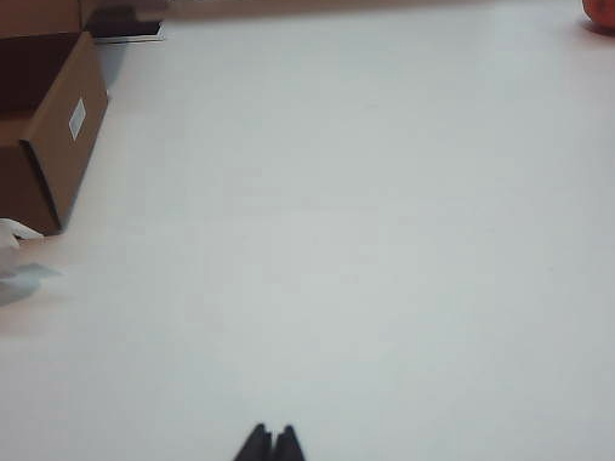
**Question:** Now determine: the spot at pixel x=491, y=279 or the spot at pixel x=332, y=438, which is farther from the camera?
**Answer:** the spot at pixel x=491, y=279

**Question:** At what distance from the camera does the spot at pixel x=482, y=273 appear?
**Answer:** roughly 29.3 cm

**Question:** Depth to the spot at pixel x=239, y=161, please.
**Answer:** roughly 39.7 cm

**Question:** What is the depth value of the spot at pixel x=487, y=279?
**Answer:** roughly 28.9 cm

